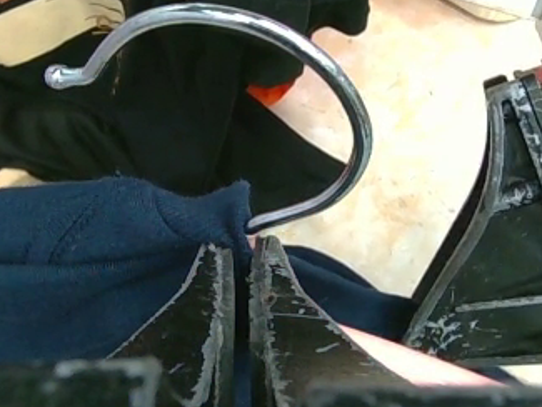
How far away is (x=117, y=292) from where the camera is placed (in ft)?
0.551

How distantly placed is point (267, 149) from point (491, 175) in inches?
13.19

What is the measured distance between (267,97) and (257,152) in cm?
5.5

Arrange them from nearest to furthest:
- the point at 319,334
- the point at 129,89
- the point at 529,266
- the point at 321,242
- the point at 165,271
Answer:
the point at 319,334
the point at 165,271
the point at 529,266
the point at 129,89
the point at 321,242

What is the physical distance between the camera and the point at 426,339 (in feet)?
0.854

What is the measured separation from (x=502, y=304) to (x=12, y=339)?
6.80 inches

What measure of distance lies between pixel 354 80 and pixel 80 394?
0.597 meters

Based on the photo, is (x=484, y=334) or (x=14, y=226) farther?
(x=484, y=334)

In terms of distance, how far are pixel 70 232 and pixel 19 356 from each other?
0.039 m

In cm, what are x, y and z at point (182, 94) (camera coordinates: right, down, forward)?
(-6.0, -7.4, 43.8)

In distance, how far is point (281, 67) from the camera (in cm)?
40.0

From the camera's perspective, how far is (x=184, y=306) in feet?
0.334

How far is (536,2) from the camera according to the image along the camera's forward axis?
0.243m

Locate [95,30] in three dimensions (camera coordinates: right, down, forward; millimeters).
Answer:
(-144, -142, 523)

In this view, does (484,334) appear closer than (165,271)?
No

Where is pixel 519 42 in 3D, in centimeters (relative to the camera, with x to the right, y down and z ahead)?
(24.2, -15.8, 63.7)

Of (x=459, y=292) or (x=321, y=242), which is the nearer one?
(x=459, y=292)

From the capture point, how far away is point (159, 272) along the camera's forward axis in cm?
16.3

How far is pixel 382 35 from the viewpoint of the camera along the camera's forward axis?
639 mm

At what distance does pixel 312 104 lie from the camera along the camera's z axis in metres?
0.597

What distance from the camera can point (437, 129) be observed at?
1.916 ft

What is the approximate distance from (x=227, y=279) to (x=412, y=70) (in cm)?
53.9

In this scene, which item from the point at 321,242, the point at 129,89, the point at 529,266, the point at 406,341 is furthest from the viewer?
the point at 321,242
